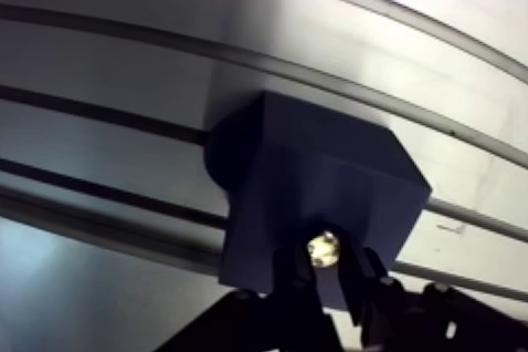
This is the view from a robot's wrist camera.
How wide does the brassy bolt measure?
Answer:
14 mm
How far are the dark blue block near (302,177) and the brassy bolt near (324,248) from each other?
Answer:
32 mm
Between the counter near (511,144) and the dark blue block, which is further from where the shot was taken?
Answer:
The counter
i need the depth for the brassy bolt
Answer:
174 mm
